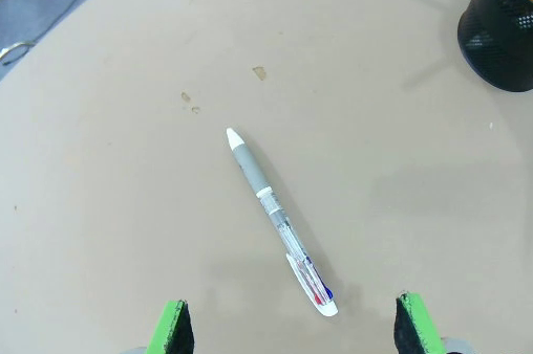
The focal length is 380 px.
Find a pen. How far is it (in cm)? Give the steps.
Location: (281, 221)
Endpoints: (226, 131), (331, 315)
Span in pixels = √((331 - 226)² + (315 - 131)²) = 212 px
Physical span ≈ 14.1 cm
Distance from the camera = focal length × physical span / span in pixels = 380 × 14.1 / 212 = 25.3 cm
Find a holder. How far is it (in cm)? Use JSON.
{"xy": [528, 26], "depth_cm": 16.4}
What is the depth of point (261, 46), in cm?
26.6
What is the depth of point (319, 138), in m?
0.25
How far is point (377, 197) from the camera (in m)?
0.24
